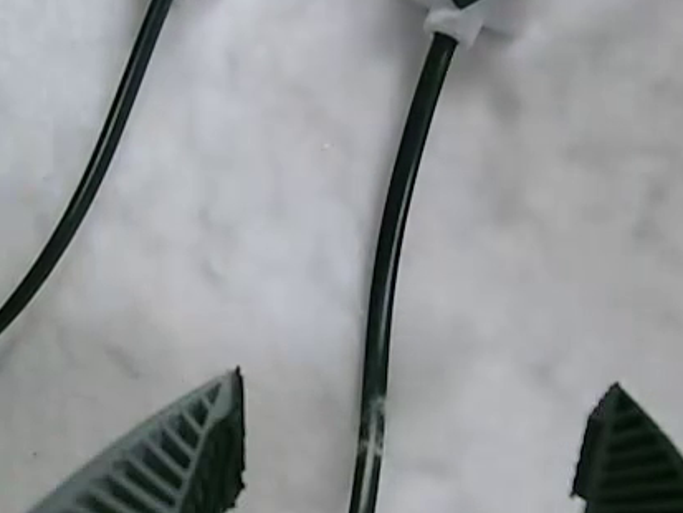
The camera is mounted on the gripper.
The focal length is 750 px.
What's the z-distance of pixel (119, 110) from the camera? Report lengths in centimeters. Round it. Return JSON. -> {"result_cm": 15}
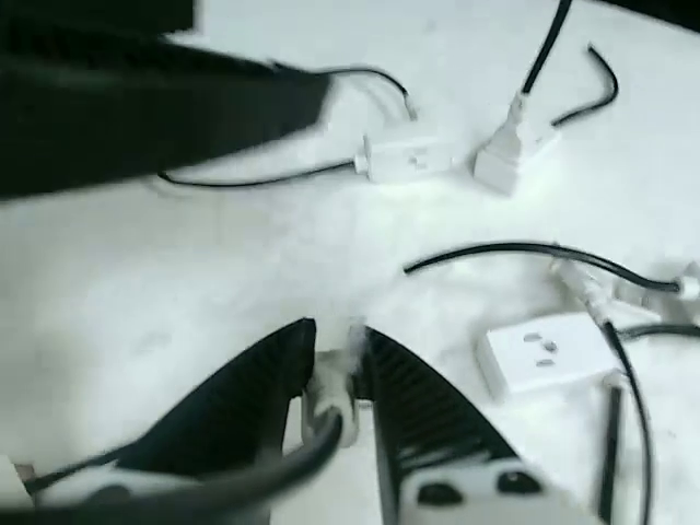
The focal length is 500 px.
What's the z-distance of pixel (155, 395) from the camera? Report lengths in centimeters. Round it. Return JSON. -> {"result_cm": 22}
